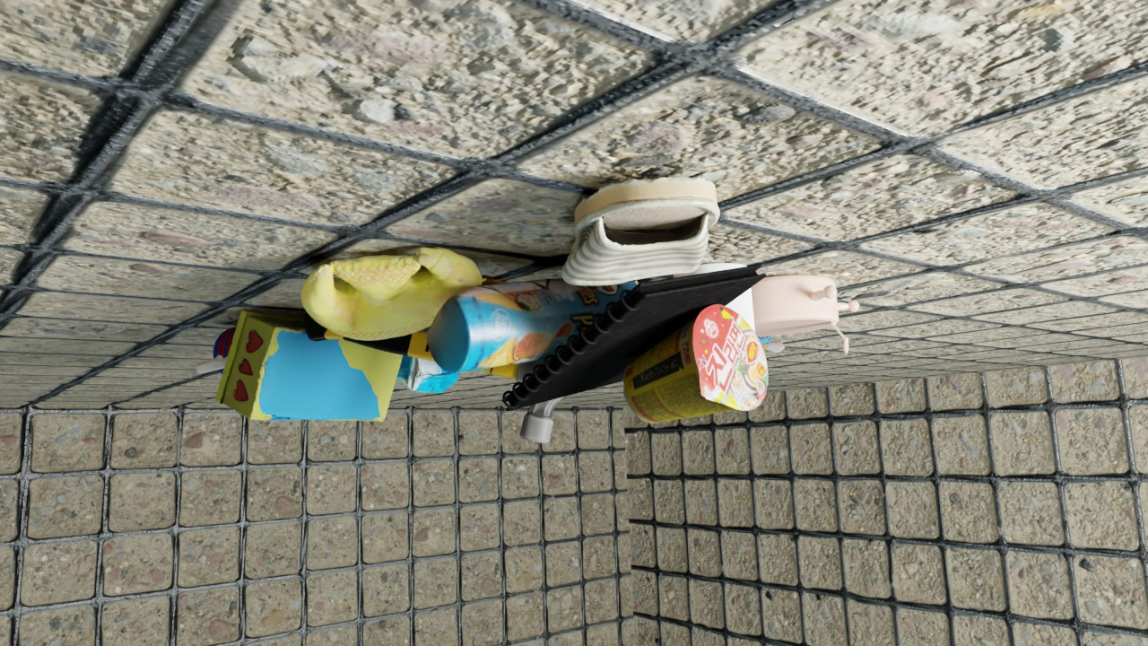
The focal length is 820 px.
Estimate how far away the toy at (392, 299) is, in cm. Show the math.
Endpoints: (302, 306), (483, 279)
True size ≈ 17.3 cm
Size in pixels = √((483 − 302)² + (306 − 279)²) = 183 px
Distance from the camera = focal length × true size ÷ size in pixels = 820 × 17.3 ÷ 183 = 77.5 cm
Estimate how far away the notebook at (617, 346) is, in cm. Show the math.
Endpoints: (503, 401), (764, 275)
True size ≈ 27.3 cm
Size in pixels = √((764 − 503)² + (401 − 275)²) = 290 px
Distance from the camera = focal length × true size ÷ size in pixels = 820 × 27.3 ÷ 290 = 77.2 cm
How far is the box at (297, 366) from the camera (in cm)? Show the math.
Endpoints: (223, 366), (400, 364)
True size ≈ 22.7 cm
Size in pixels = √((400 − 223)² + (366 − 364)²) = 177 px
Distance from the camera = focal length × true size ÷ size in pixels = 820 × 22.7 ÷ 177 = 105.2 cm
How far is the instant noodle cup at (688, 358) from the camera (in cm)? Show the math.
Endpoints: (624, 375), (768, 374)
True size ≈ 13.7 cm
Size in pixels = √((768 − 624)² + (375 − 374)²) = 144 px
Distance from the camera = focal length × true size ÷ size in pixels = 820 × 13.7 ÷ 144 = 78.0 cm
